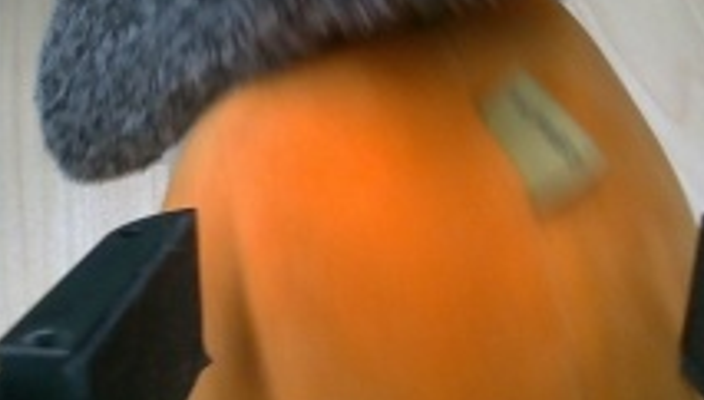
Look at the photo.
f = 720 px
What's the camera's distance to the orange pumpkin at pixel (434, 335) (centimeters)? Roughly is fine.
Looks like 10 centimeters.
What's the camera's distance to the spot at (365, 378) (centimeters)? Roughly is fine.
Looks like 10 centimeters.
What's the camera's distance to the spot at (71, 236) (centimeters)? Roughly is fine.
Looks like 23 centimeters.
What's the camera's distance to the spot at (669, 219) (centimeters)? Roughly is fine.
Looks like 11 centimeters.
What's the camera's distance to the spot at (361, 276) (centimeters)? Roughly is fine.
Looks like 10 centimeters.
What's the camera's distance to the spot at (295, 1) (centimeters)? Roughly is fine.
Looks like 10 centimeters.
